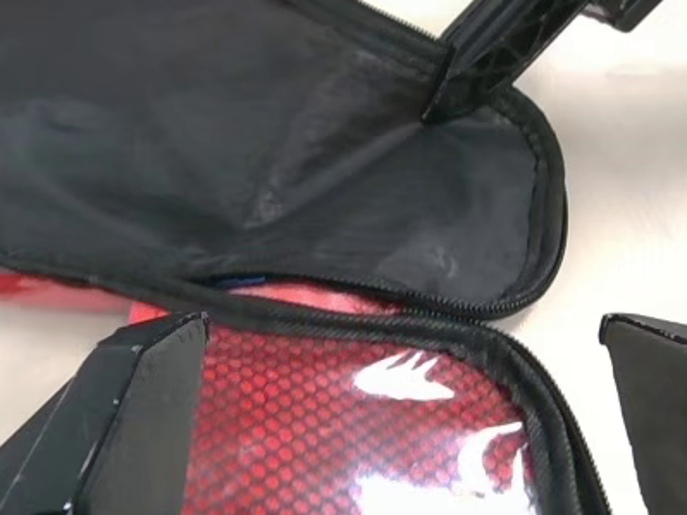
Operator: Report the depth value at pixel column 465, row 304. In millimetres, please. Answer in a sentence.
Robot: The camera sees pixel column 465, row 304 at a depth of 200 millimetres.
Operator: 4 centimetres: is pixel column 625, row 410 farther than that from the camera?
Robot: Yes
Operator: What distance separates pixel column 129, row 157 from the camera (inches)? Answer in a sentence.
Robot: The range from the camera to pixel column 129, row 157 is 9.1 inches.
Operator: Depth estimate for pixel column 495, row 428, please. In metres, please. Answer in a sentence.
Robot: Along the camera's viewing axis, pixel column 495, row 428 is 0.177 metres out.
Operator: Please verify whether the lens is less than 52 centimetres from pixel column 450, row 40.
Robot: Yes
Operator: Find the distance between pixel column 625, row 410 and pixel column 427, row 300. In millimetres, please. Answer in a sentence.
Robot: A straight line from pixel column 625, row 410 to pixel column 427, row 300 would be 105 millimetres long.
